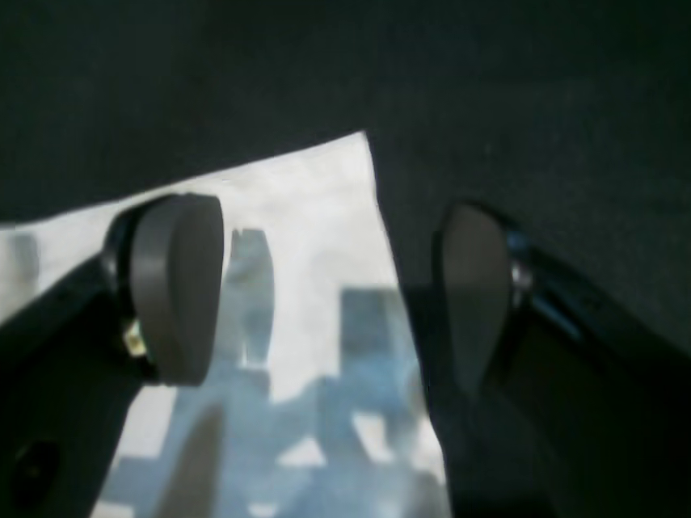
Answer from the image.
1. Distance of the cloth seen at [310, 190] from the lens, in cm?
Roughly 15.3 cm from the viewpoint.
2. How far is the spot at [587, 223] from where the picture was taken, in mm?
Roughly 147 mm.
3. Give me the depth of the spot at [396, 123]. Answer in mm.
151 mm or so.
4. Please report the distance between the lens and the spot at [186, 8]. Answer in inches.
The camera is 6.1 in from the spot at [186, 8].
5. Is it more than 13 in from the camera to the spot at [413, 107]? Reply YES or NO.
NO.
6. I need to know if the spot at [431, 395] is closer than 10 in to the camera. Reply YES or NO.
YES.
